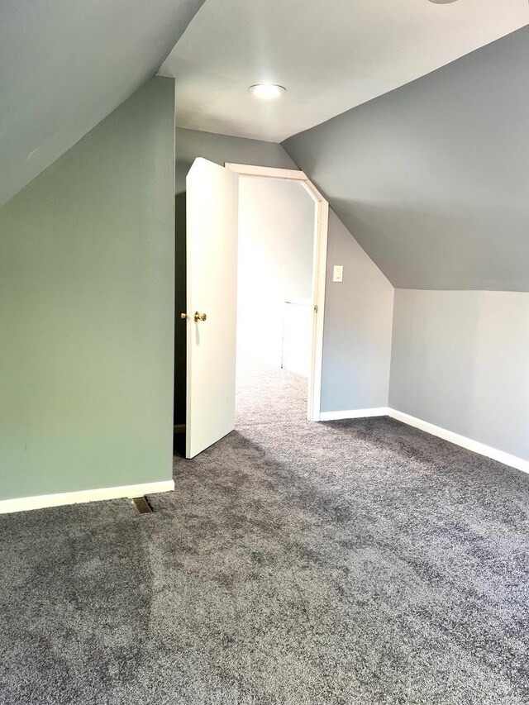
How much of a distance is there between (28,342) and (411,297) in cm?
275

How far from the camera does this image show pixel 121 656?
147 centimetres

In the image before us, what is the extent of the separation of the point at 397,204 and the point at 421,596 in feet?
7.52

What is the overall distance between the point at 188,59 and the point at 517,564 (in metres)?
2.52

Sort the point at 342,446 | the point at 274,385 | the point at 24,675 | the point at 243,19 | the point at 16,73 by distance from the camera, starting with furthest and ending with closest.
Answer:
the point at 274,385, the point at 342,446, the point at 243,19, the point at 24,675, the point at 16,73

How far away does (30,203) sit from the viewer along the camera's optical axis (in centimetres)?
226

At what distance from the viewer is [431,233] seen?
10.5 feet

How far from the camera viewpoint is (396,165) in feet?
9.41

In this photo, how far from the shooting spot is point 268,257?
608cm

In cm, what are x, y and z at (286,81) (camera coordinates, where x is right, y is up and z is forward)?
(10, 130, 241)

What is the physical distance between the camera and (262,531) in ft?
7.30

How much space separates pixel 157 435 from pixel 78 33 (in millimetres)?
1872

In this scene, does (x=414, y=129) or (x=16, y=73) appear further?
(x=414, y=129)

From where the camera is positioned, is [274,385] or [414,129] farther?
[274,385]

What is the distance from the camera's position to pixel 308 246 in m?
5.27

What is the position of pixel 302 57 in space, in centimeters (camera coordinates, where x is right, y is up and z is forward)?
(16, 125, 214)

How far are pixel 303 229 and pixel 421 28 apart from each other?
3483 millimetres

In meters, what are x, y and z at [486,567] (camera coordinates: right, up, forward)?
(0.88, -0.85, 2.00)

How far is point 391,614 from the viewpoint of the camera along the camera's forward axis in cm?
170

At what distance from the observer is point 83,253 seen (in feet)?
7.78

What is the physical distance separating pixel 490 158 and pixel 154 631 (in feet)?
7.79

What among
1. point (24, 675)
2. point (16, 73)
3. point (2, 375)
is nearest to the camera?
point (16, 73)

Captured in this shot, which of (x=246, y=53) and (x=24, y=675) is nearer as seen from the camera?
(x=24, y=675)
